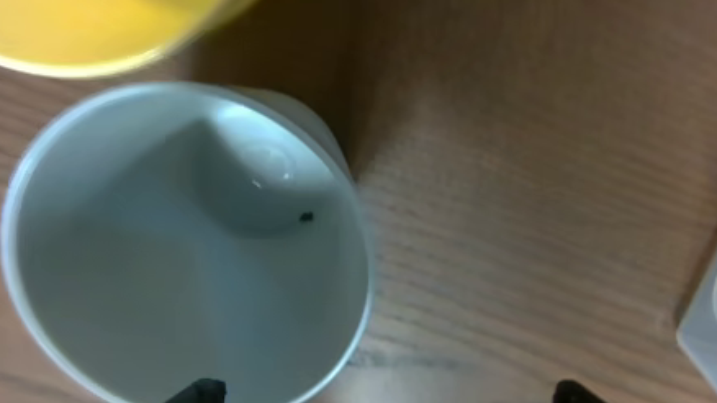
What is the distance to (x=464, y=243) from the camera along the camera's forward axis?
0.650 ft

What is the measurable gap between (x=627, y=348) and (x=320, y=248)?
13.7 centimetres

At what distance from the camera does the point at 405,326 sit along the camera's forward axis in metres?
0.209

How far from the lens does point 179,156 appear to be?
17.2 cm

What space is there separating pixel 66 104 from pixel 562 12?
0.552 feet

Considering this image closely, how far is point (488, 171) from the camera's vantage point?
0.190 meters

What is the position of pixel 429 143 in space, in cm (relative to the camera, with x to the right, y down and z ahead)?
(2.5, -2.0, 18.7)

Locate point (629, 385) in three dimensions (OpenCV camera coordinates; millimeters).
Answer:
(115, 78, 217)

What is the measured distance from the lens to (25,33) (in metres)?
0.114

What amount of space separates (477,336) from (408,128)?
89 mm

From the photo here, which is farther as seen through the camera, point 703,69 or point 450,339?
point 450,339

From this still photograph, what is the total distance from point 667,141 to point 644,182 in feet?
0.053

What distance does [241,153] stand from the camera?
180 mm

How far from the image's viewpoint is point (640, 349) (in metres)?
0.212

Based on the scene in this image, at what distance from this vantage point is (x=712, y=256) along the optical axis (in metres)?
0.192

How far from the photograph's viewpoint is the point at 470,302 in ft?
0.674

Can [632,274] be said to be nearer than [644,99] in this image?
No

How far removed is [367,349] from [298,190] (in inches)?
2.89

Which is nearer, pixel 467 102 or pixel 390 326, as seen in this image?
pixel 467 102

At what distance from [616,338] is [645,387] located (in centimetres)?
3.0

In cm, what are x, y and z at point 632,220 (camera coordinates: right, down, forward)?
(10.3, 0.7, 19.5)
